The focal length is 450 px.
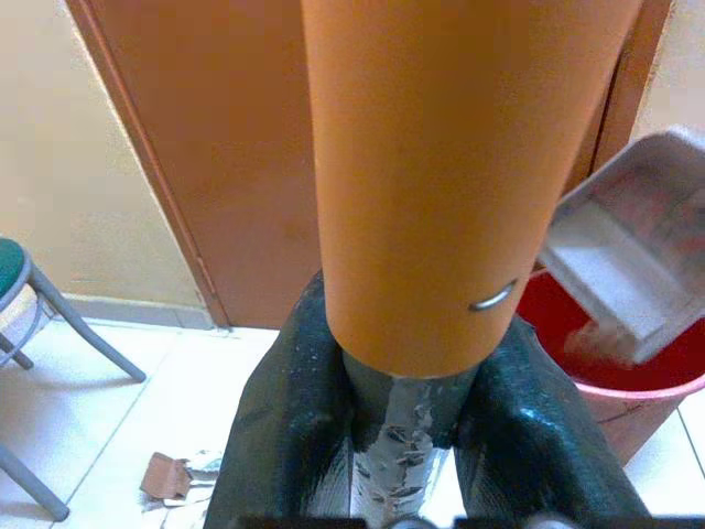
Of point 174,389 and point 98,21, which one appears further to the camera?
point 174,389

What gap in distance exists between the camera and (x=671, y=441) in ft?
2.613

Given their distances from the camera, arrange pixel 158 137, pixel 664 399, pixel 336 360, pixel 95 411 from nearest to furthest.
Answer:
pixel 336 360, pixel 664 399, pixel 158 137, pixel 95 411

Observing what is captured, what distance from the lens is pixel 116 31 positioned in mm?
710

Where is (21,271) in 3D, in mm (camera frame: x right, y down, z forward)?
(-623, 10, 826)

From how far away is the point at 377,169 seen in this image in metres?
0.049

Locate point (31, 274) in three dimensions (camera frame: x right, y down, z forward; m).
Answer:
(-0.618, 0.017, 0.845)

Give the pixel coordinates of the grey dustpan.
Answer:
(633, 248)

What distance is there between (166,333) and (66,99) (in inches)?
23.21

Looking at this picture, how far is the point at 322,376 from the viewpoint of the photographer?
0.063 meters

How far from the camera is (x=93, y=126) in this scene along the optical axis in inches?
33.08

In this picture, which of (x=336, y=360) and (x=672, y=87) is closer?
(x=336, y=360)

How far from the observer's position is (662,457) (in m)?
0.778

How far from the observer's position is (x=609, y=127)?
2.132 ft

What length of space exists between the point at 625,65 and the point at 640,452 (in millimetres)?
647

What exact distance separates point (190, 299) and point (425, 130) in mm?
1154

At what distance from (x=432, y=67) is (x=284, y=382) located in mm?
44

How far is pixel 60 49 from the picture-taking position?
0.753m
